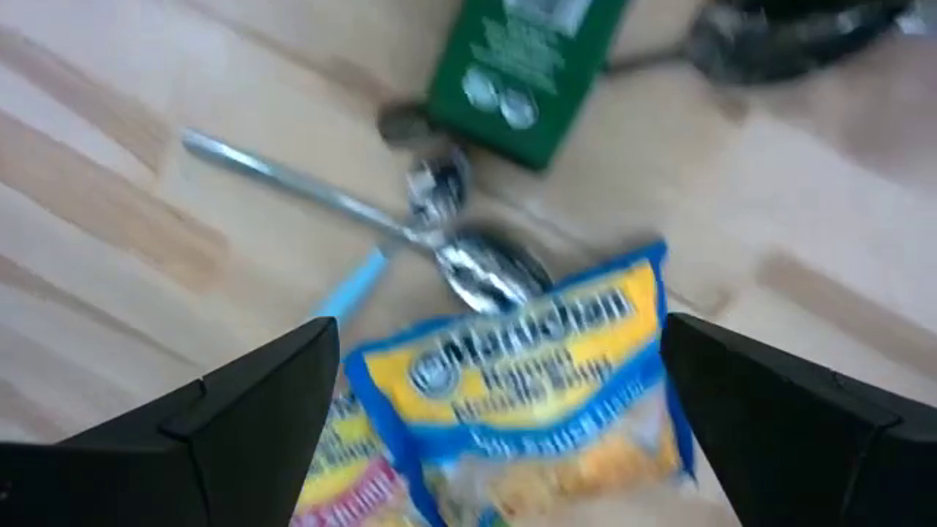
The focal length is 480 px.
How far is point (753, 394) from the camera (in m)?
0.084
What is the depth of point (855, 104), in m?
0.191
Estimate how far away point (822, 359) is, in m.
0.222
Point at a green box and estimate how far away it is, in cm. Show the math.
Position in the image: (521, 60)
Endpoints: (453, 32), (589, 89)
Apparent span = sqrt((589 - 453)^2 + (89 - 32)^2) = 147 px
Physical span ≈ 5.6 cm
Distance from the camera = focal length * physical span / apparent span = 480 * 5.6 / 147 = 18.3 cm
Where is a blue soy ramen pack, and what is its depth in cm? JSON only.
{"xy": [519, 401], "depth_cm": 19.7}
